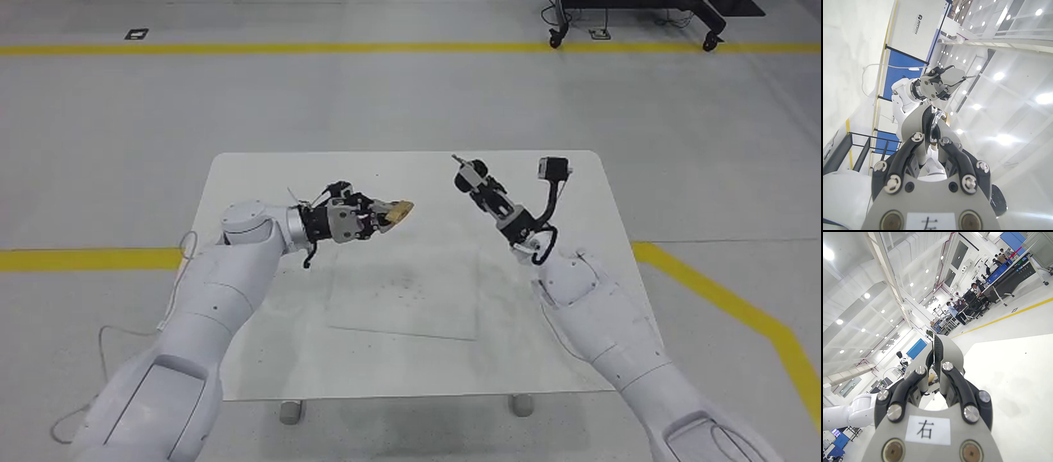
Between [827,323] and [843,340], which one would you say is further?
[843,340]

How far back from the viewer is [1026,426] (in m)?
0.222

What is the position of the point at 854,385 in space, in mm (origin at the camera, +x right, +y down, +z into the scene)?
(-4431, 2090, 5098)

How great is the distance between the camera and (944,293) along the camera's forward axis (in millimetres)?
6370

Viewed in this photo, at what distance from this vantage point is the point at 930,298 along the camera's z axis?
6180mm

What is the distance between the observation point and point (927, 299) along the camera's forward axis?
6.141 metres

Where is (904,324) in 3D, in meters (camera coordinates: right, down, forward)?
(-2.096, -1.446, 6.340)

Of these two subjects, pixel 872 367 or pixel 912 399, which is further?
pixel 872 367

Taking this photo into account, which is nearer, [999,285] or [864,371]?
[999,285]

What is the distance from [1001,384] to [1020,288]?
3.266 m

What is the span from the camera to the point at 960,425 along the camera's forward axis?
61 mm

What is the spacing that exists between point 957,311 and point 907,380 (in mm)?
4584

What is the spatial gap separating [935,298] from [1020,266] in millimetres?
5036

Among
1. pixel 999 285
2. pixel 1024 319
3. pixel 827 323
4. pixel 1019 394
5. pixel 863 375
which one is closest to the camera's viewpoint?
pixel 1019 394

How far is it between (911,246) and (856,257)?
194.4 cm

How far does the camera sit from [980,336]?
8.255 feet

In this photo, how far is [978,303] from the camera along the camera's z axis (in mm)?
3542

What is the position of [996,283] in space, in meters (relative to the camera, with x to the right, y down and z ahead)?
(1.315, -1.438, 2.328)

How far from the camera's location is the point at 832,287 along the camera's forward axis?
87.19 inches

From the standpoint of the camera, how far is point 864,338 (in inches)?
186.87

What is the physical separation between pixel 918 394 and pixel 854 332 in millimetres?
5235

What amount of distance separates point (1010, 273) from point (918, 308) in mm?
3982

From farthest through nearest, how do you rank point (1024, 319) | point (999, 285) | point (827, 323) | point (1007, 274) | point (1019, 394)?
point (827, 323) > point (999, 285) > point (1007, 274) > point (1024, 319) > point (1019, 394)
